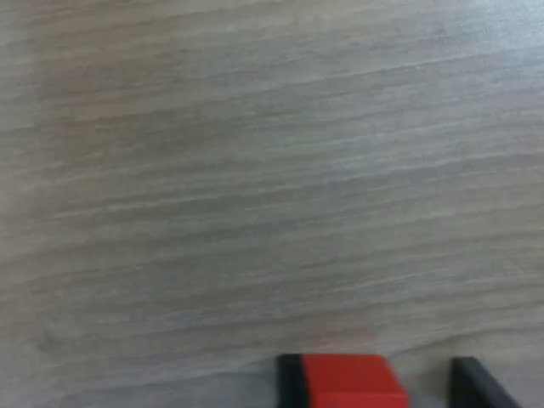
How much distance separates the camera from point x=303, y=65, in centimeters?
about 15.1 cm
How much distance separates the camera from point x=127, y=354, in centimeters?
about 16.2 cm
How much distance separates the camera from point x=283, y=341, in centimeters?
about 16.2 cm
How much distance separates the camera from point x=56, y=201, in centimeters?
about 15.5 cm
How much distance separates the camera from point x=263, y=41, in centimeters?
about 15.0 cm
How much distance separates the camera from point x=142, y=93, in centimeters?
about 15.1 cm
